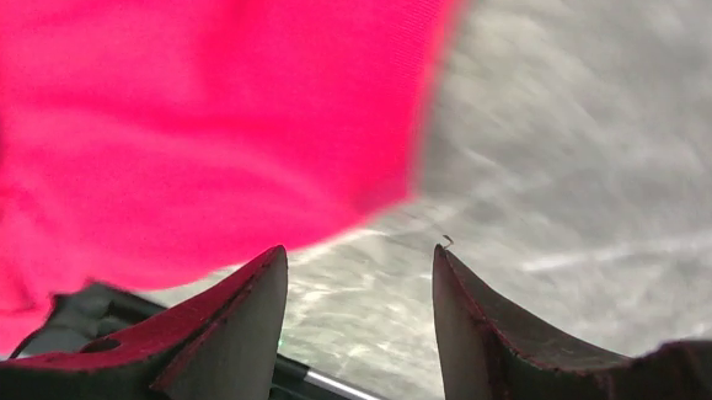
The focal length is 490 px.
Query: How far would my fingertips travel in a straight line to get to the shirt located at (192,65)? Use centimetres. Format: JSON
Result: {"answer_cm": 8.4}
